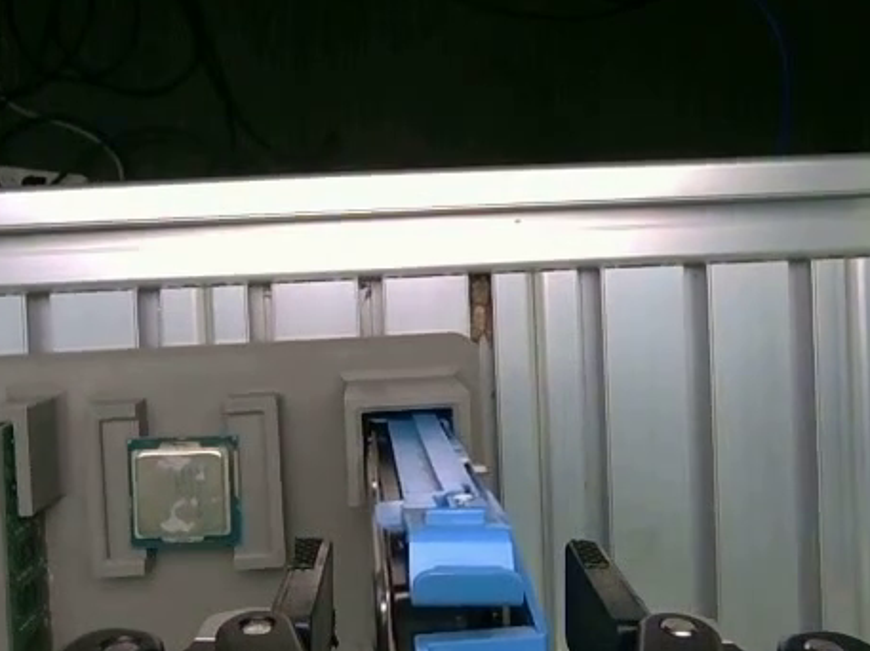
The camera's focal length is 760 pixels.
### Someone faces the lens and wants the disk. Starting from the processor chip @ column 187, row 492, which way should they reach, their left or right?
Left.

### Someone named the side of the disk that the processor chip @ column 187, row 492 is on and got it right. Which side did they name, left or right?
Left.

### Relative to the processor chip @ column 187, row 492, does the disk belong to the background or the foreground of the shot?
The foreground.

